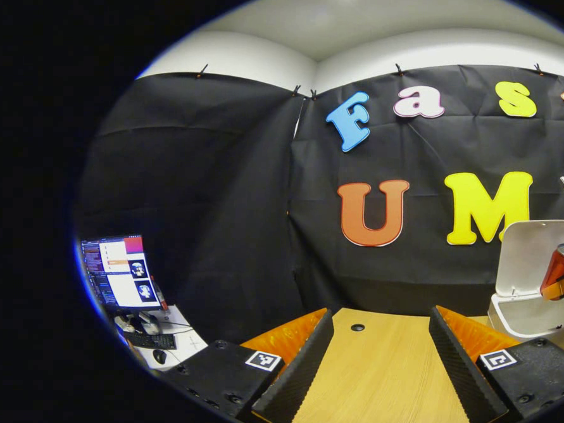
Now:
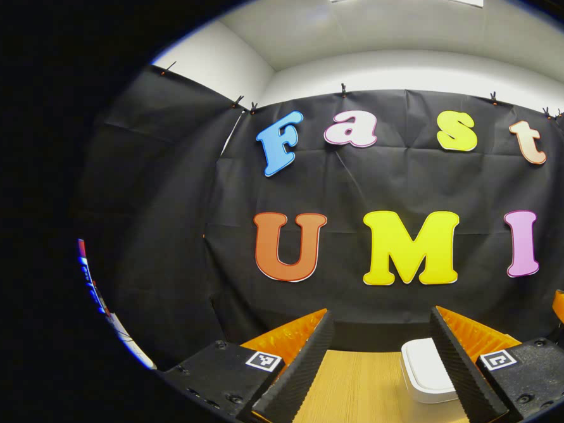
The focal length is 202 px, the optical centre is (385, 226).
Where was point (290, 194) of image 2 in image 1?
[370, 165]
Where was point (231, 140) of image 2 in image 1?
[301, 124]
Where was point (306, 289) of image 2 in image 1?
[391, 252]
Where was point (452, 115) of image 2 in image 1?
[508, 85]
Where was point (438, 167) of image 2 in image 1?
[506, 132]
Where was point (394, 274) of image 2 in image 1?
[476, 233]
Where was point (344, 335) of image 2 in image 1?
[428, 298]
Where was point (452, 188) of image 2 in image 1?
[522, 150]
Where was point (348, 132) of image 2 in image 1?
[416, 105]
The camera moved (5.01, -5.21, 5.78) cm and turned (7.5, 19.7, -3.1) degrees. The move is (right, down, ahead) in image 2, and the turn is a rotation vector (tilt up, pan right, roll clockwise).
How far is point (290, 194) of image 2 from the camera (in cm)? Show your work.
Same point in image 1: (370, 165)
Lens distortion: too large to triangulate
Depth ≈ 70.3 cm
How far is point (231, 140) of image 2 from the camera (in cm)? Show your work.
Same point in image 1: (301, 124)
Lens distortion: too large to triangulate
Depth ≈ 67.7 cm
